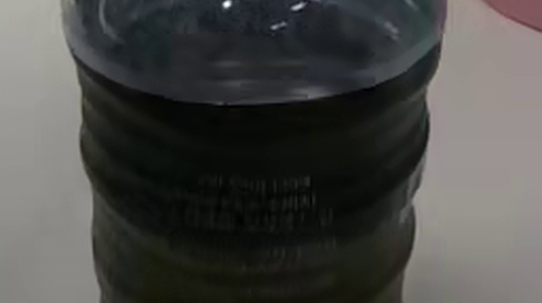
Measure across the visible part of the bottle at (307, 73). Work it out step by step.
Real size ≈ 6.0 cm
Edge pixels: (79, 73), (433, 73)
Apparent size = 433 − 79 = 354 px
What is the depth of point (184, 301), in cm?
14.8
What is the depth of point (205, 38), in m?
0.124
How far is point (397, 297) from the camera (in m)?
0.172
